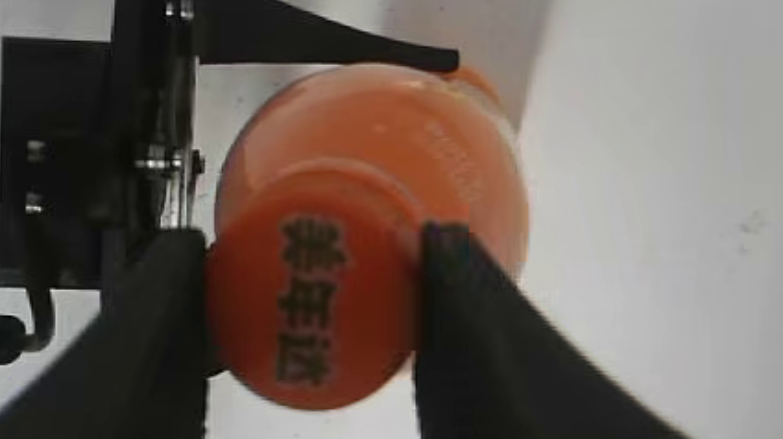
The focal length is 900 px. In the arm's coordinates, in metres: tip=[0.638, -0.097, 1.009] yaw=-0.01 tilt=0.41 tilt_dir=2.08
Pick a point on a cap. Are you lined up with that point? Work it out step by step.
Cap: pixel (313, 307)
Going straight down, the gripper lands at: (316, 299)
Offset right in the picture ≈ 0.001 m
Offset up in the picture ≈ 0.001 m
Picture right, in the arm's axes = (cos(yaw), sin(yaw)) = (cos(-0.01), sin(-0.01)) = (1.000, -0.010)
Picture up, in the arm's axes = (-sin(yaw), cos(yaw)) = (0.010, 1.000)
Move = offset right · picture right + offset up · picture up = 0.001 · (1.000, -0.010) + 0.001 · (0.010, 1.000) = (0.001, 0.001) m
New position = tip + move = (0.638, -0.097) + (0.001, 0.001) = (0.639, -0.096) m
Distance to move = √(0.001² + 0.001²) = 0.001 m
Lined up (within 0.02 m)? 0.001 < 0.02, so yes
